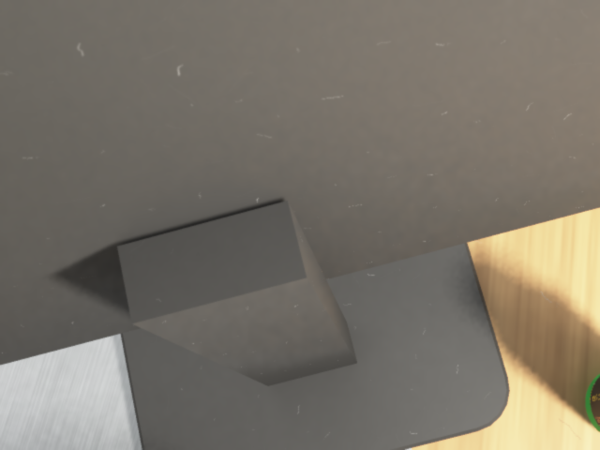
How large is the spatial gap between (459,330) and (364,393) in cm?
6.7

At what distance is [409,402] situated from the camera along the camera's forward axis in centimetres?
51.8

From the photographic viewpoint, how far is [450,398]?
0.516 meters

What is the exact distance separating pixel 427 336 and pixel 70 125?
0.368 meters

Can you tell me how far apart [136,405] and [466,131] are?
344mm

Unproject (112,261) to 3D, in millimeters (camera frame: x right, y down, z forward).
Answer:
(-62, 12, 297)

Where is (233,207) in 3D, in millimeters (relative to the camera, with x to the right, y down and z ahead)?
(-20, -5, 273)

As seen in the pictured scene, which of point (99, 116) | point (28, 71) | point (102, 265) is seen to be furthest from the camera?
point (102, 265)

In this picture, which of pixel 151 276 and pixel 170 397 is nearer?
pixel 151 276

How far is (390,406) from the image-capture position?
1.703 feet

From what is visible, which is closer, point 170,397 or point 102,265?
point 102,265

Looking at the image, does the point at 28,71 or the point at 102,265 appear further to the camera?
the point at 102,265

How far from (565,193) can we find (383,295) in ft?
0.633

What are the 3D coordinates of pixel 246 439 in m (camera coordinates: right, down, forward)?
(-0.032, 0.126, 0.524)

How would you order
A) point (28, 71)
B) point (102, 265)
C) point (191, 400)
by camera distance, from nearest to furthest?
point (28, 71), point (102, 265), point (191, 400)

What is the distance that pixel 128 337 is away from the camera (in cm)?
54.8

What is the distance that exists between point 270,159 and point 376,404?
0.310 m

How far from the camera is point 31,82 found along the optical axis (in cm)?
17.0

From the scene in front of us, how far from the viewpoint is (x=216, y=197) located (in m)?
0.260

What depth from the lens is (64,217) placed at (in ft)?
0.803

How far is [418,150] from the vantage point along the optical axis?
0.263 m

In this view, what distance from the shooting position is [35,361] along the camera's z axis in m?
0.561

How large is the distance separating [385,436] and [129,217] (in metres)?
0.302
